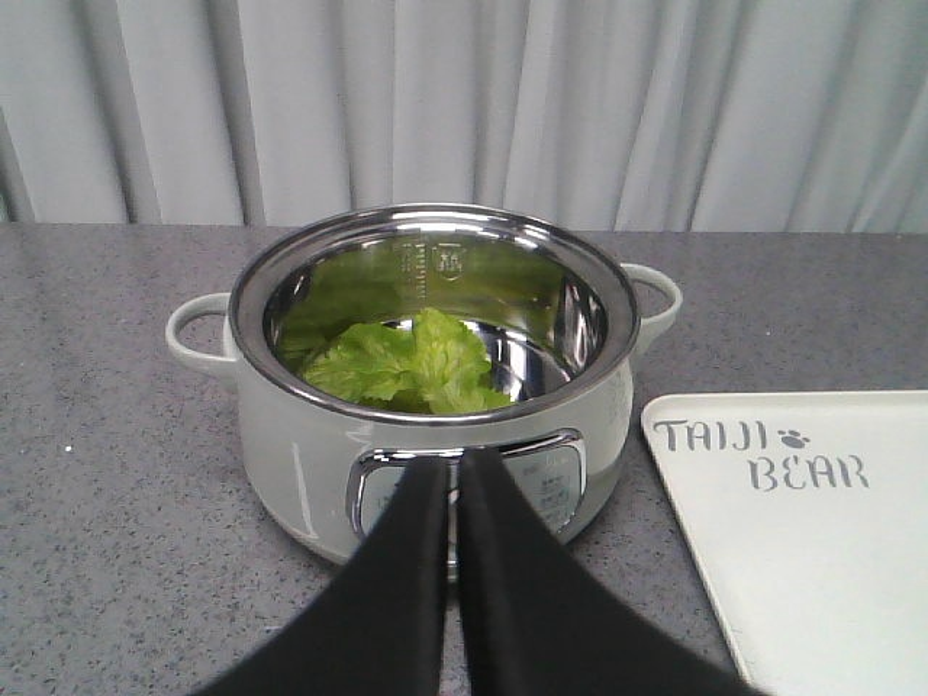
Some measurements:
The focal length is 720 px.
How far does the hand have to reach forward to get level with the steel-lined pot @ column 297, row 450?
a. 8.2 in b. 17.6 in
a.
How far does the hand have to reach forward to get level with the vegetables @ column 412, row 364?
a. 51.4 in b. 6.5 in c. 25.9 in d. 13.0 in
d.
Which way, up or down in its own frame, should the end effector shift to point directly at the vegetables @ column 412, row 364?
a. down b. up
a.
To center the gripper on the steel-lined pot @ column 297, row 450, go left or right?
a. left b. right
a.
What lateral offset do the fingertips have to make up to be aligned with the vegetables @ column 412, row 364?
Left 0.7 in.
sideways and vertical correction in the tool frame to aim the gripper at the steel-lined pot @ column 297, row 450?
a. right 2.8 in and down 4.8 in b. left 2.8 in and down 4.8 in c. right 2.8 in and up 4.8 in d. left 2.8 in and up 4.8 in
b.
